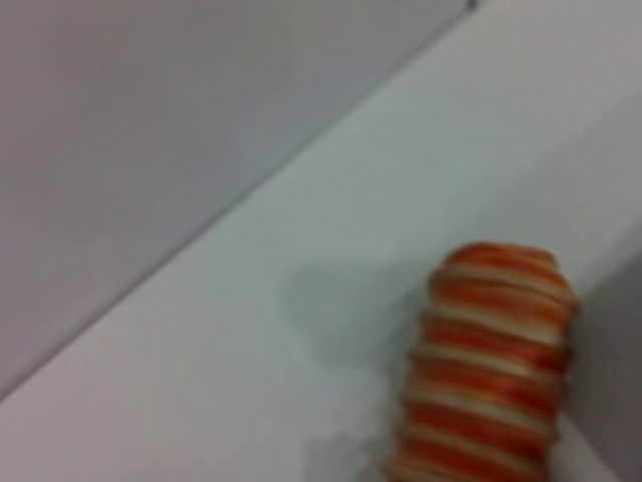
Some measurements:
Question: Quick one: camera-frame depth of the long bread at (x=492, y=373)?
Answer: 22.2 cm.

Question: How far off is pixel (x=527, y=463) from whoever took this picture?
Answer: 21.2 cm.

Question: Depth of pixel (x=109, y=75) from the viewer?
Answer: 23.3 cm.

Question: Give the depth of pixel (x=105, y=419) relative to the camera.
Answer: 31.1 cm.

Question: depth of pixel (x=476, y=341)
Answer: 22.8 cm.

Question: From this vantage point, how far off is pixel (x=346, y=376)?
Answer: 28.5 cm.

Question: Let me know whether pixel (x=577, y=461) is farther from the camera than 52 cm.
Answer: Nope.

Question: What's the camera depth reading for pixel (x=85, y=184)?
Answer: 26.2 cm.

